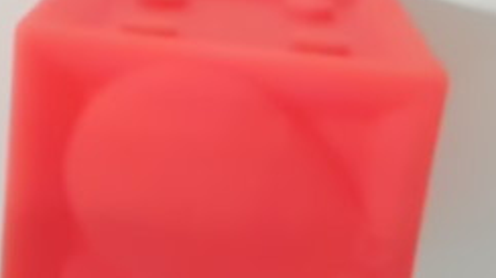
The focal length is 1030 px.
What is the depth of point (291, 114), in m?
0.129
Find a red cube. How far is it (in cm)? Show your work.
Location: (226, 126)
Endpoints: (9, 173), (422, 213)
Size in pixels = sqrt((422 - 9)**2 + (213 - 173)**2) = 415 px
True size ~ 5.3 cm
Depth = focal length * true size / size in pixels = 1030 * 5.3 / 415 = 13.2 cm
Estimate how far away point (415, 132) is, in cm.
13.0
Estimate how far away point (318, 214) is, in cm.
13.3
